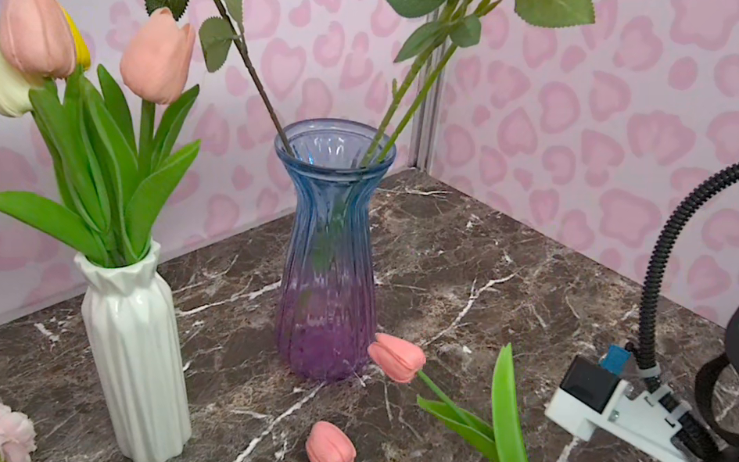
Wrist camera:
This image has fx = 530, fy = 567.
depth at point (138, 424) (millimetres) = 404
farther target (point (264, 313), point (84, 234)) = point (264, 313)
depth reading for point (473, 104) (millimetres) = 916
range point (645, 178) to point (264, 313) (millimetres) = 554
real distance point (124, 63) to point (263, 118) (millimetres) = 461
point (124, 63) camera range (millimetres) = 288
point (84, 234) to point (473, 104) dist (millimetres) = 710
